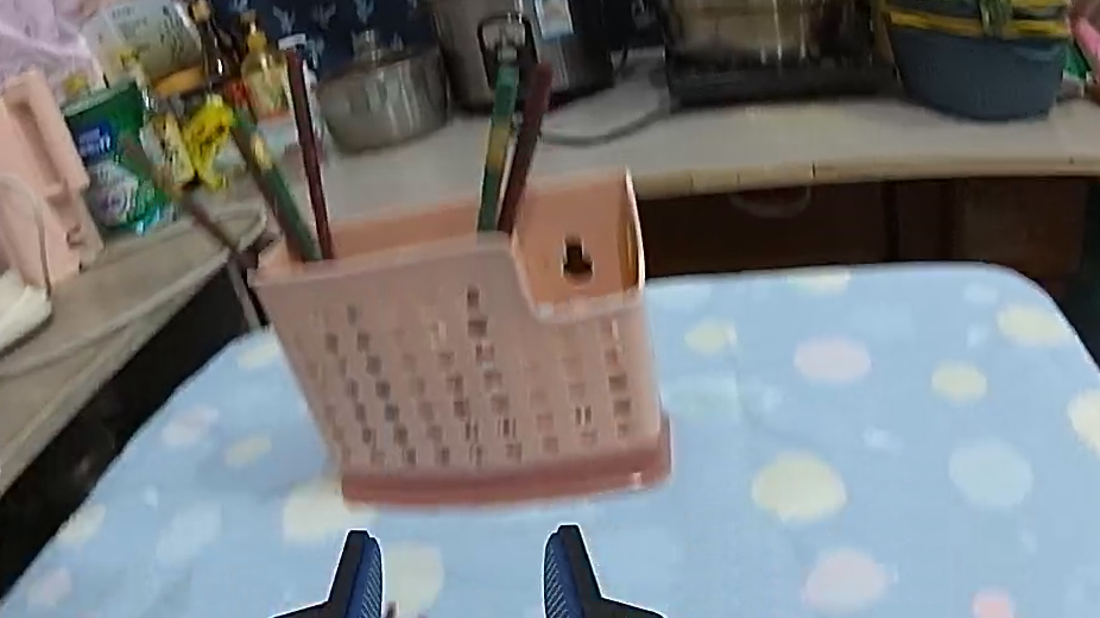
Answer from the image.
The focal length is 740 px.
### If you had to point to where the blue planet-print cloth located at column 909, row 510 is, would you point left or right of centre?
right

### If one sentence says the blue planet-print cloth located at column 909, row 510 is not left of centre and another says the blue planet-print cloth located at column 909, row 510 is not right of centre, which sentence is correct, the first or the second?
the first

